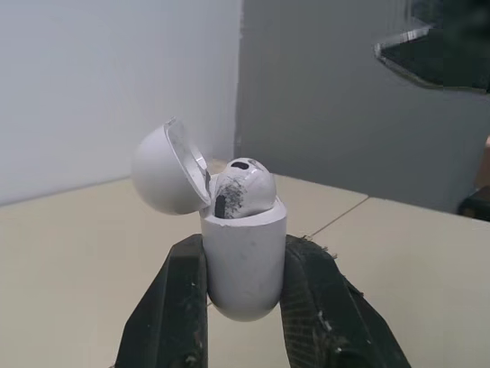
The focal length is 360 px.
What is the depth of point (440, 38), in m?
0.121
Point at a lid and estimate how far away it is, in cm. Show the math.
Position in the image: (169, 175)
Endpoints: (147, 136), (193, 211)
Apparent size = sqrt((193 - 147)^2 + (211 - 136)^2) = 88 px
Physical size: about 1.9 cm
Distance = focal length * physical size / apparent size = 360 * 1.9 / 88 = 7.8 cm
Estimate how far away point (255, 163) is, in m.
0.081
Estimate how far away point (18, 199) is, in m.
0.569
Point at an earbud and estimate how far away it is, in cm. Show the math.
Position in the image: (245, 189)
Endpoints: (215, 188), (275, 188)
Apparent size = 275 - 215 = 60 px
Physical size: about 1.3 cm
Distance = focal length * physical size / apparent size = 360 * 1.3 / 60 = 7.8 cm
